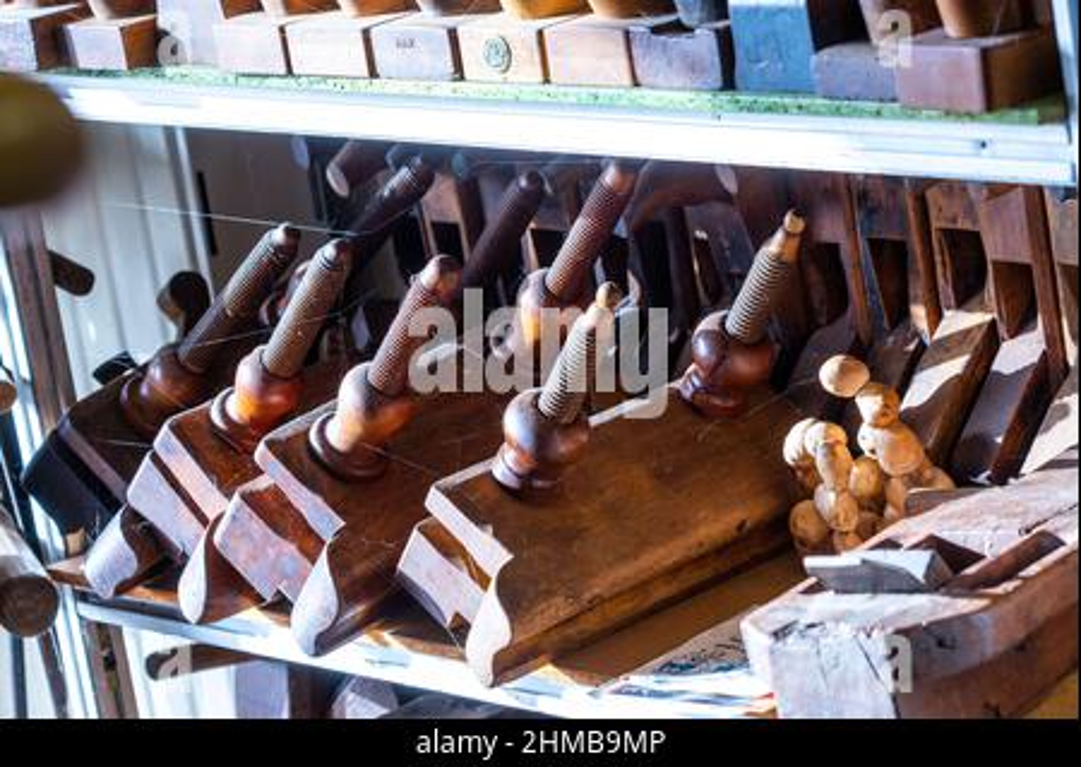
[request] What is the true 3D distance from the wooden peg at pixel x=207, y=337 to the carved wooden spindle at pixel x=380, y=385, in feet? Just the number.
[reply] 0.7
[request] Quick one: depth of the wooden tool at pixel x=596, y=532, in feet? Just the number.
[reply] 5.2
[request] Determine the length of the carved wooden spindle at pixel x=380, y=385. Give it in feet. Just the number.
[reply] 0.4
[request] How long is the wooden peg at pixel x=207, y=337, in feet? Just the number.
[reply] 0.5
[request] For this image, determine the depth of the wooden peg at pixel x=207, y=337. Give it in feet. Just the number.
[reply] 6.0
